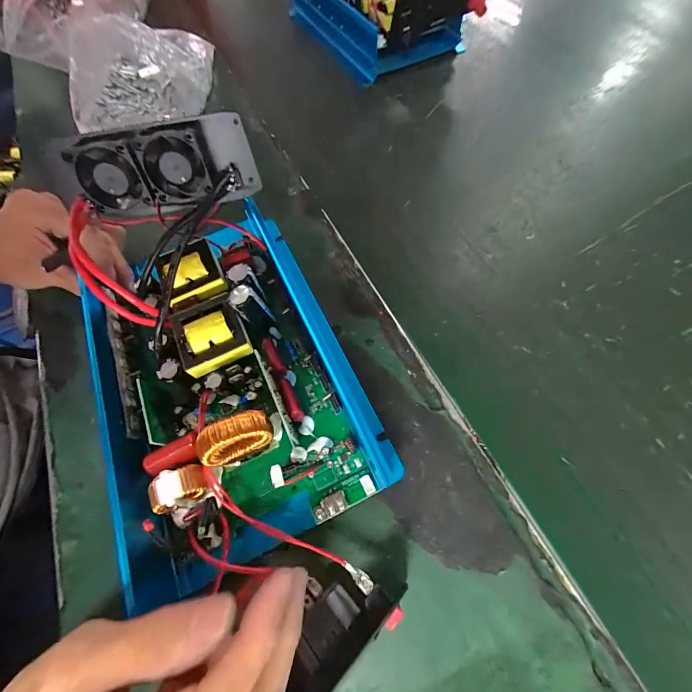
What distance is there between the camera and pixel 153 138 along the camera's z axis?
210mm

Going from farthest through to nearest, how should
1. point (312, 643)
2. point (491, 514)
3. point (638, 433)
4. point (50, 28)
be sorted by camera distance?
1. point (50, 28)
2. point (638, 433)
3. point (491, 514)
4. point (312, 643)

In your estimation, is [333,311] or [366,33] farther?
[366,33]

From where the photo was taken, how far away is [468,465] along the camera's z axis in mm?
216

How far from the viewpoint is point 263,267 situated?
10.79 inches

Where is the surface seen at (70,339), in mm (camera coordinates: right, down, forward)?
(-240, -5, 281)

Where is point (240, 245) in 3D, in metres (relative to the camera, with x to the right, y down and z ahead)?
(-0.088, -0.083, 0.267)

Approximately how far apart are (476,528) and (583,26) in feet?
3.851

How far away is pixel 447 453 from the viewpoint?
0.220 meters

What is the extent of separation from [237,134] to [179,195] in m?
0.060

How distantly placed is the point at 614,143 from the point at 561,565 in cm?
98.5

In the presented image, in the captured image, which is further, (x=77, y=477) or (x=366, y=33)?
(x=366, y=33)

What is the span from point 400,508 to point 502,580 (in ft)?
0.220

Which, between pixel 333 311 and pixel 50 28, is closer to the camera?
pixel 333 311

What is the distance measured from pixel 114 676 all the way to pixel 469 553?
0.178 meters

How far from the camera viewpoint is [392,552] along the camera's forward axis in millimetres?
200

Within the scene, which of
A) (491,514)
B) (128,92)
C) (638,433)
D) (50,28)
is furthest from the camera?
(50,28)

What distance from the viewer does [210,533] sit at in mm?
192

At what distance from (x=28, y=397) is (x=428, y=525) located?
1.441 ft

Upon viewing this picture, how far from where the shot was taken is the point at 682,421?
0.746 feet

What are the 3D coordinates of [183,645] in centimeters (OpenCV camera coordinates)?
(-6.0, 11.1, 11.9)

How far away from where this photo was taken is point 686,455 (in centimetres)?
21.8

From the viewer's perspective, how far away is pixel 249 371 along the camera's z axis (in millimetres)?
221
